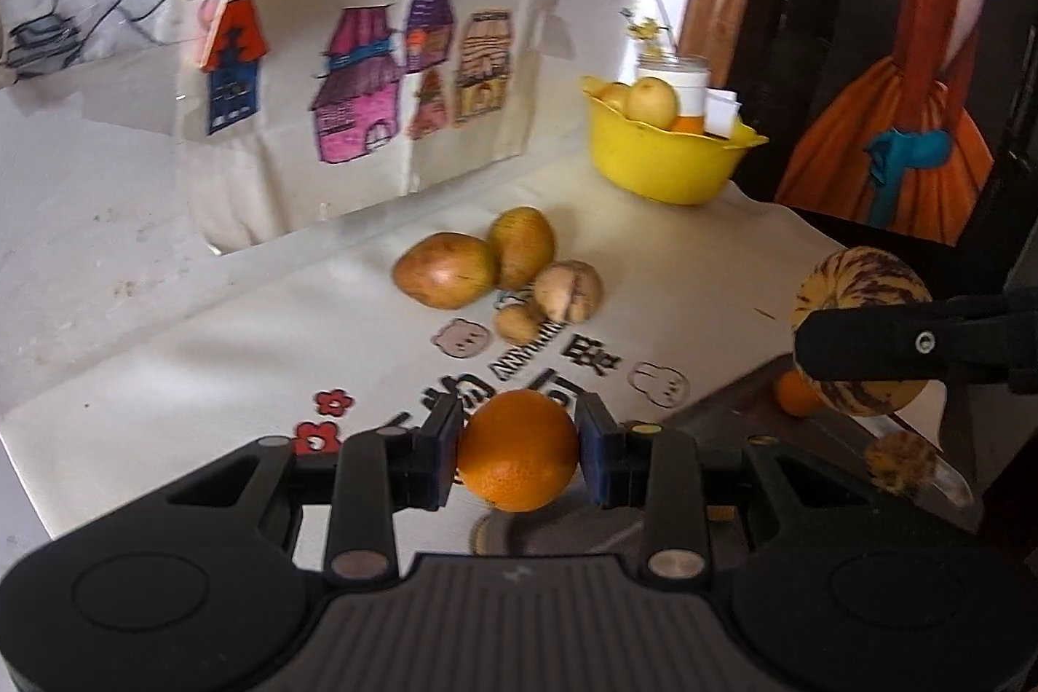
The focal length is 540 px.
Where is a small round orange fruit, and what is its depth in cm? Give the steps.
Pixel: (519, 444)
Endpoints: (469, 419), (569, 482)
Size in the image = sqrt((569 - 469)**2 + (482 - 419)**2) = 118 px
Physical size ~ 3.1 cm
Depth = focal length * physical size / size in the image = 540 * 3.1 / 118 = 14.2 cm
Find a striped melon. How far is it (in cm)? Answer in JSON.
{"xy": [859, 276], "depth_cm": 13.4}
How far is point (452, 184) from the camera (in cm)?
50.3
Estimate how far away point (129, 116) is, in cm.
22.8
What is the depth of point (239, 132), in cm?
29.3
